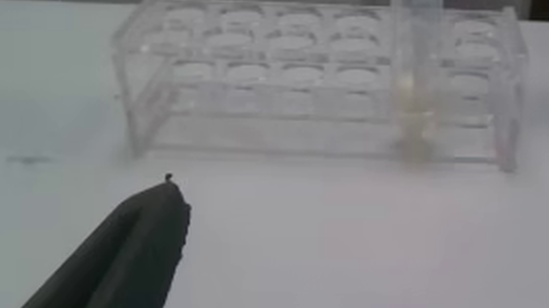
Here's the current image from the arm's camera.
Q: how far apart the spot at pixel column 68, row 172 and the spot at pixel column 290, row 121
[cm] Round it. Spell it out.
A: fourteen centimetres
Q: Let me know the depth of the spot at pixel column 345, row 158. [cm] Round it. Spell it out.
A: forty-two centimetres
Q: What is the direct line distance between the spot at pixel column 54, row 184 and the spot at pixel column 345, row 158 (cm)? Round it. Spell it out.
A: seventeen centimetres
Q: How far is the spot at pixel column 54, row 184 from where the picture was taken (cm)? Round it. Spell it out.
A: forty-two centimetres
Q: What's farther from the viewpoint: the spot at pixel column 11, row 272 or the spot at pixel column 131, row 56?
A: the spot at pixel column 131, row 56
Q: Which one is more in the foreground, the spot at pixel column 403, row 258 or the spot at pixel column 290, row 121?
A: the spot at pixel column 403, row 258
Q: Between the spot at pixel column 403, row 258 and the spot at pixel column 131, row 56, what's the distance (cm)? Round it. Spell it out.
A: twenty centimetres
Q: What's the range from the camera to the spot at pixel column 68, row 172 (cm)? Round it. Spell it out.
A: forty-three centimetres
